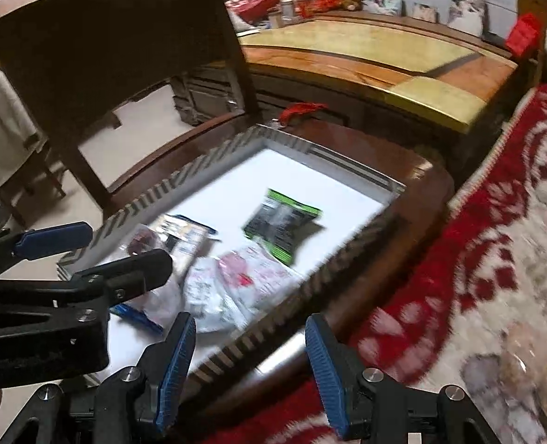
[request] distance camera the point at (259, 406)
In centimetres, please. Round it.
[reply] It's about 20cm away.
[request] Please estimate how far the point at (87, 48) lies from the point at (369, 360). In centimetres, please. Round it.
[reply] About 51cm, straight-line.
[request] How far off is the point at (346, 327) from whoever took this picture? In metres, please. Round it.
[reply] I'd estimate 0.22m.
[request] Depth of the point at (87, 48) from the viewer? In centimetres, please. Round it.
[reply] About 29cm.
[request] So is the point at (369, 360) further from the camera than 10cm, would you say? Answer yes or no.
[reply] Yes.
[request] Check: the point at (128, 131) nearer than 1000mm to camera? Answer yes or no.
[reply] No.
